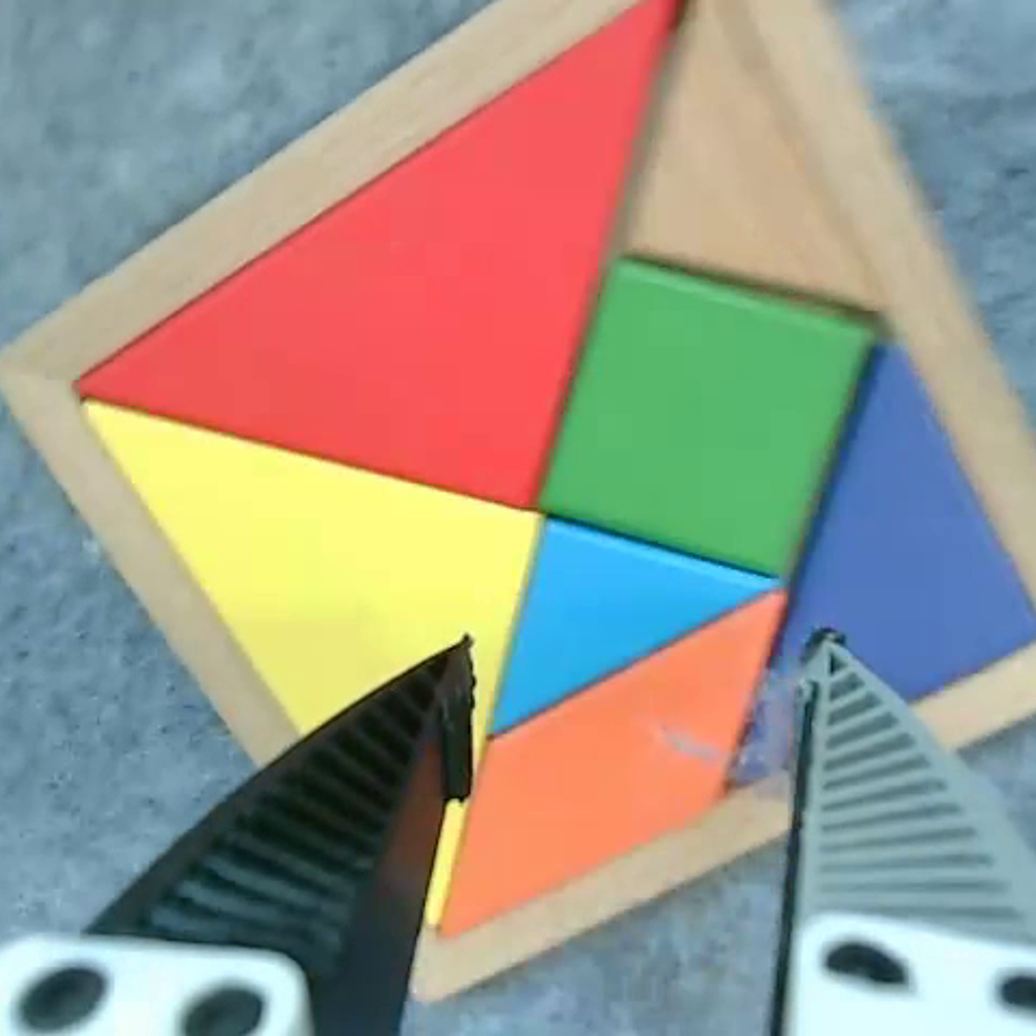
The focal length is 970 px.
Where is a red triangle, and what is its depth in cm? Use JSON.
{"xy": [402, 335], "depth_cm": 13.2}
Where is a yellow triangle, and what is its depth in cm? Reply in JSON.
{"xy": [344, 573], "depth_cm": 14.1}
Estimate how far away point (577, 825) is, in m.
0.145
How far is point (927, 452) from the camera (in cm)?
13.5
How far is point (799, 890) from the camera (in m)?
0.083
